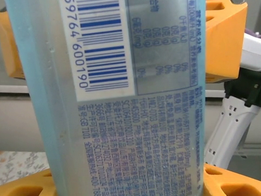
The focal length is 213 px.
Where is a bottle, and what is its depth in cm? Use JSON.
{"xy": [119, 100], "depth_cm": 5.7}
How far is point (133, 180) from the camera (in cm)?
6.3
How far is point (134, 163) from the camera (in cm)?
6.2
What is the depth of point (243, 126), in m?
0.428
